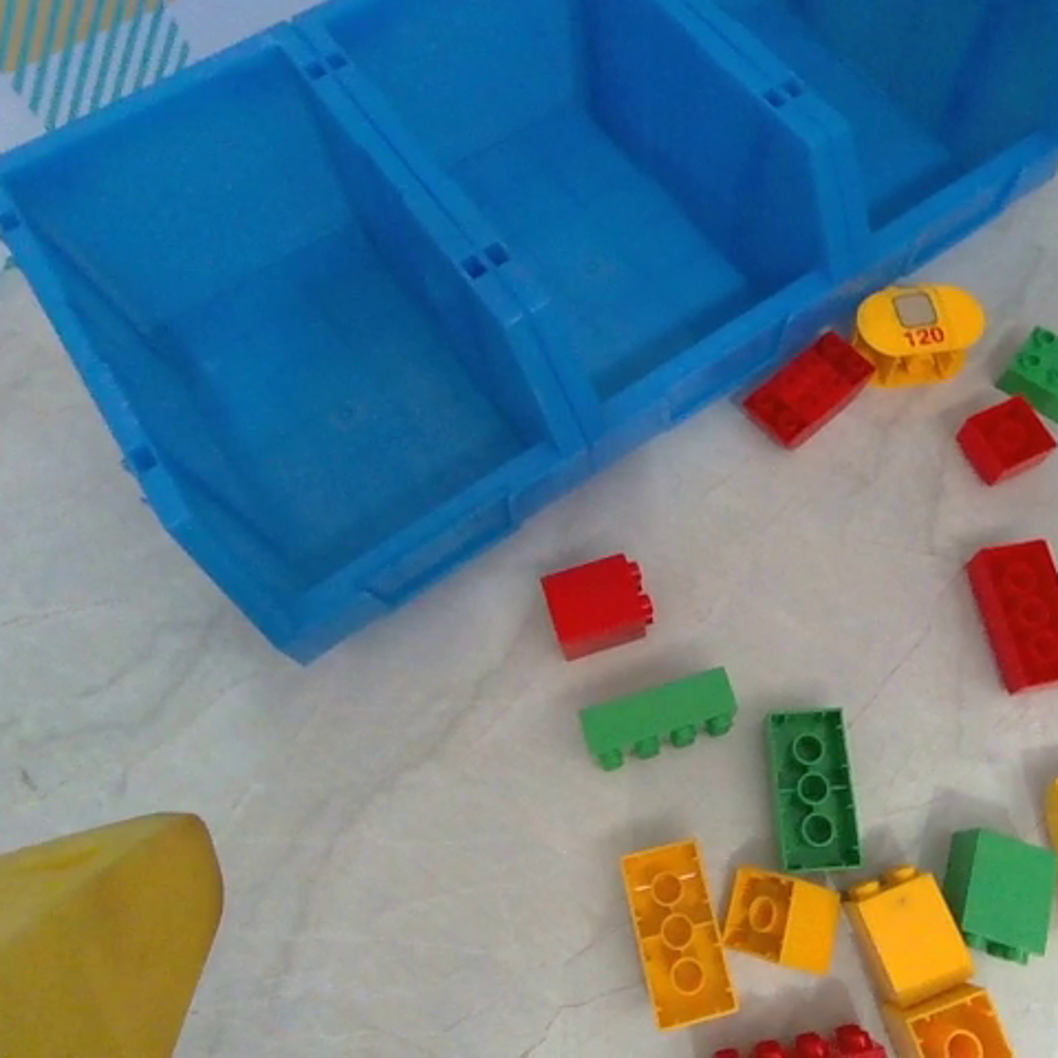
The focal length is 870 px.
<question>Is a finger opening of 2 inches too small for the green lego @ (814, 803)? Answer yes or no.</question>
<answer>No.</answer>
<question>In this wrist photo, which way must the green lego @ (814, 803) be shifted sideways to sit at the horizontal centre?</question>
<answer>Left.</answer>
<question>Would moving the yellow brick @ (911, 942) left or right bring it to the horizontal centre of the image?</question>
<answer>Left.</answer>
